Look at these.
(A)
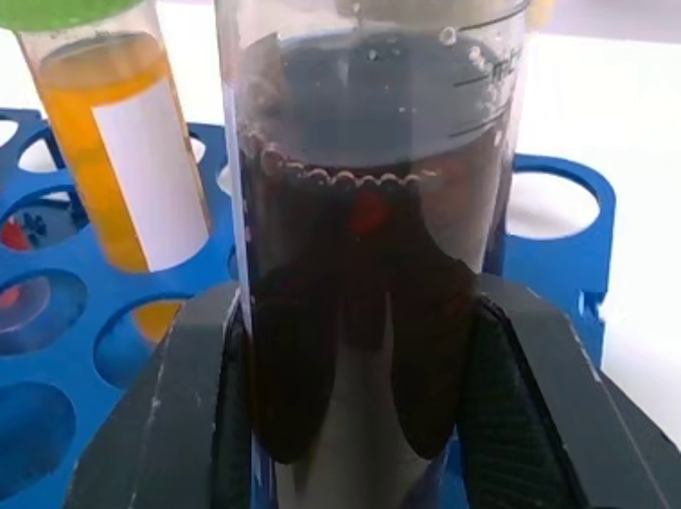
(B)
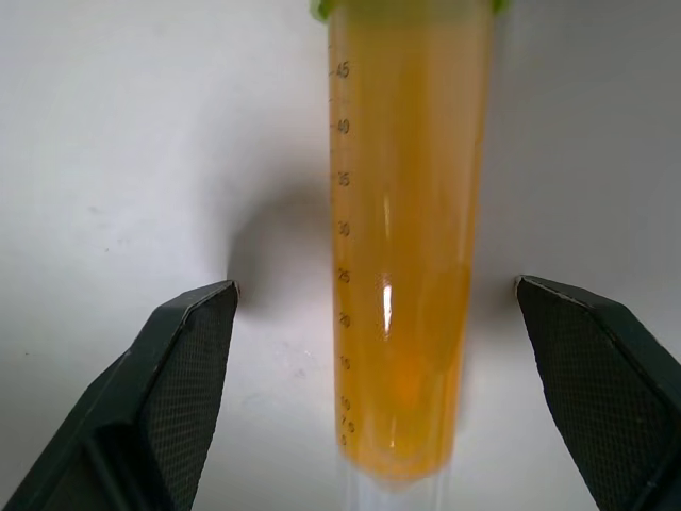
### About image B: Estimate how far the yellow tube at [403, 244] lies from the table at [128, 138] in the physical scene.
70 mm

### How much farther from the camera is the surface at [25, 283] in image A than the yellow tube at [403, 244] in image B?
91 mm

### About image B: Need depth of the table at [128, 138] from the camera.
99 mm

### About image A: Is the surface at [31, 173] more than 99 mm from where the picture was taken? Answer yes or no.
yes

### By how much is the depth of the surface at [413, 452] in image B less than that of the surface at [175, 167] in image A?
64 mm

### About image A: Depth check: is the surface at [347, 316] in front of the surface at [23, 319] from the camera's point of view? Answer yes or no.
yes

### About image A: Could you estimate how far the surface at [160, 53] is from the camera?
148 mm

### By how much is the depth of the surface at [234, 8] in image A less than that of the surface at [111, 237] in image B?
41 mm

